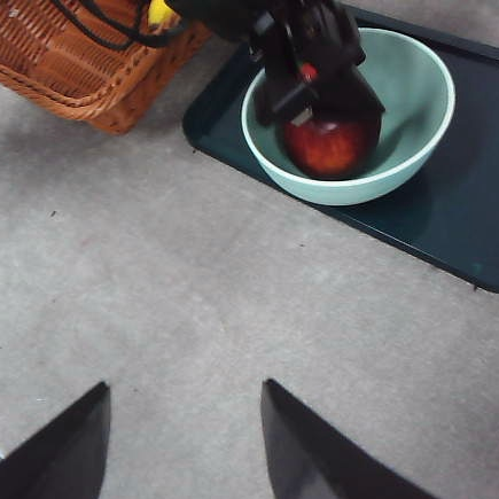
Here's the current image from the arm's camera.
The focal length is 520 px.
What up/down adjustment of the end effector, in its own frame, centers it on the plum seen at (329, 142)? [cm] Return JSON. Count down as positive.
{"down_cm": -3.4}
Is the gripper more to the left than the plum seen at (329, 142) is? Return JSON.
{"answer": true}
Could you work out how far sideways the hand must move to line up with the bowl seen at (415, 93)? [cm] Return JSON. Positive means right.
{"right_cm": 14.5}
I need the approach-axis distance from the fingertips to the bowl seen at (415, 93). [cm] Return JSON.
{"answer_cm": 23.9}
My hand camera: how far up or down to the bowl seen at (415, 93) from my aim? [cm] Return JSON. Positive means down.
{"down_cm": -6.0}
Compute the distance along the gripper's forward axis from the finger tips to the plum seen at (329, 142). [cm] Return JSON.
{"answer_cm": 20.7}
